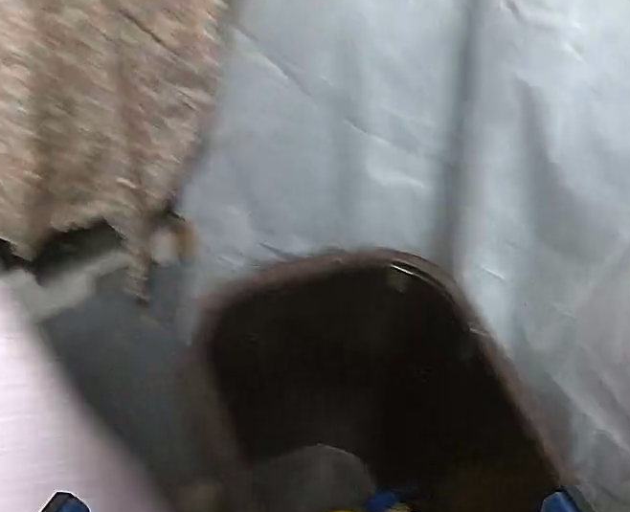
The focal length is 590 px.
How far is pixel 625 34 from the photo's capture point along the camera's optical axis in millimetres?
302

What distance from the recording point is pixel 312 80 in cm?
52.4

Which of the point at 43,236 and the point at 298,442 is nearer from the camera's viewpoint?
the point at 298,442

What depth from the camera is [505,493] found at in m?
0.395

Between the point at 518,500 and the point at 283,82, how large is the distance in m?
0.422

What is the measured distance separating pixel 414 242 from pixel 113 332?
650mm

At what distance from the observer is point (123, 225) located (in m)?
0.903

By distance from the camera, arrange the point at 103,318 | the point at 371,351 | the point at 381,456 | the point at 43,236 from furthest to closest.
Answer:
the point at 103,318, the point at 43,236, the point at 381,456, the point at 371,351

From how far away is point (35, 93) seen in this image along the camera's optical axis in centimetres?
64.6

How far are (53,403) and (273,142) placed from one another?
464mm

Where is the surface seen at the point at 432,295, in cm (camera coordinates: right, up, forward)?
(9.0, -2.9, 44.3)

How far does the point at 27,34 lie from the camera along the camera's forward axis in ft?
1.943

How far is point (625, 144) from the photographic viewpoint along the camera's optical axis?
1.045 feet

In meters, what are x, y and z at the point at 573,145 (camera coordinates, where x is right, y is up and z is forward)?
(0.165, 0.074, 0.347)

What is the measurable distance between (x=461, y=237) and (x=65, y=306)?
31.34 inches

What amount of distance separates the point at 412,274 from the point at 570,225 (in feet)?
0.426

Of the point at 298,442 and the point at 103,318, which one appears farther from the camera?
the point at 103,318

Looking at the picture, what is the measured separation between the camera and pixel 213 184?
2.295 ft

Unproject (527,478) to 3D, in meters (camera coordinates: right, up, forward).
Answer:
(0.149, -0.152, 0.368)

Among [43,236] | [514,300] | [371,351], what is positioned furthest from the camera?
[43,236]

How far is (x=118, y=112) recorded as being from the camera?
0.758 m

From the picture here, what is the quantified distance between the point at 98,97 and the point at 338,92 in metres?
0.383

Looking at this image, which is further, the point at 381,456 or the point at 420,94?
the point at 381,456
